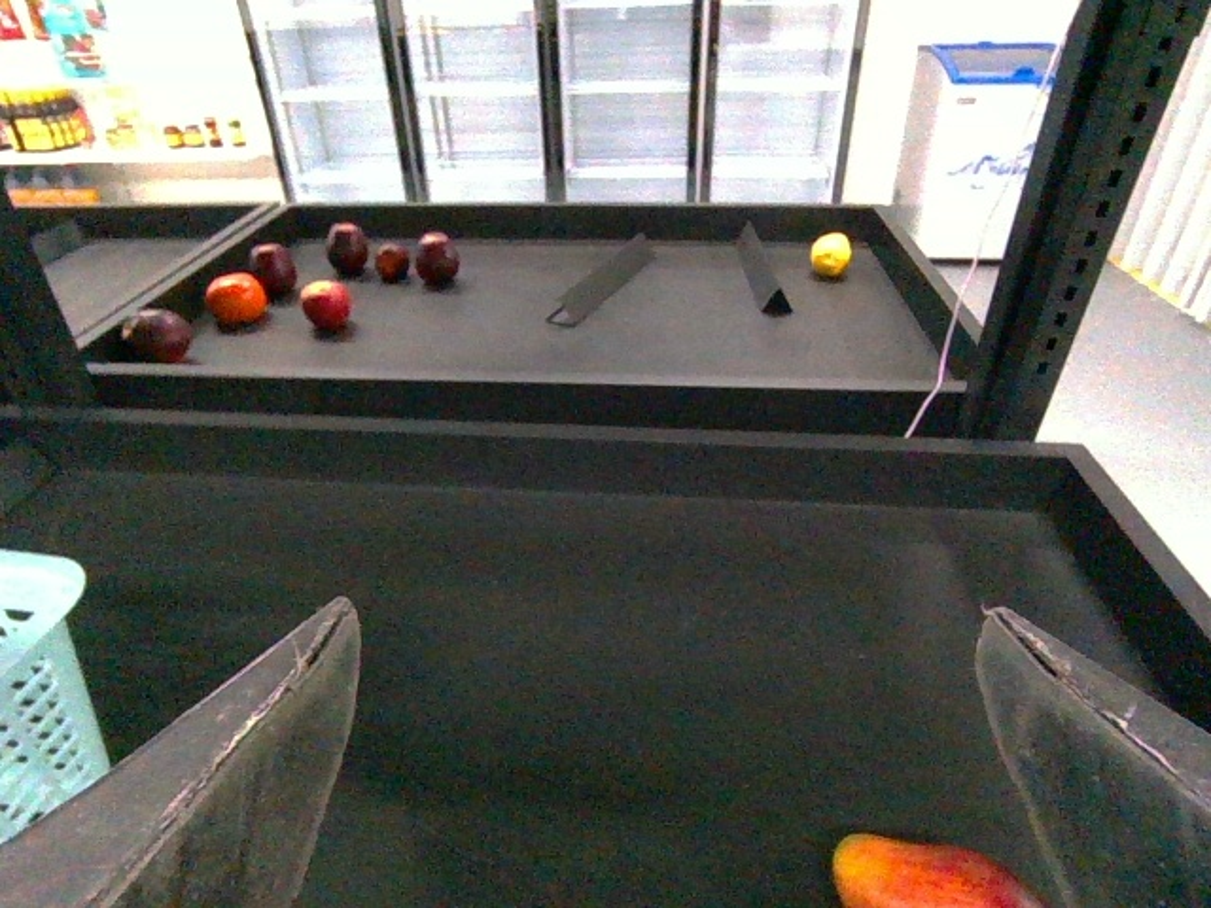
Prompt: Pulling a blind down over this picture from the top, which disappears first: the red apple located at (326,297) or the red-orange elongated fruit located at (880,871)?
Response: the red apple

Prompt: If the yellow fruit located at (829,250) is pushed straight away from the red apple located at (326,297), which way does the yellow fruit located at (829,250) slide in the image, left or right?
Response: right

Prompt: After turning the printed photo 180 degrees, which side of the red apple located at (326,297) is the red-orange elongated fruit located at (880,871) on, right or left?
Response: left

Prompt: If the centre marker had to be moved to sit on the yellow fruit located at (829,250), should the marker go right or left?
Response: right

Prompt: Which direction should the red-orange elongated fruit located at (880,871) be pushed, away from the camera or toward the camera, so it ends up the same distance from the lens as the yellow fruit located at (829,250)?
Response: away from the camera

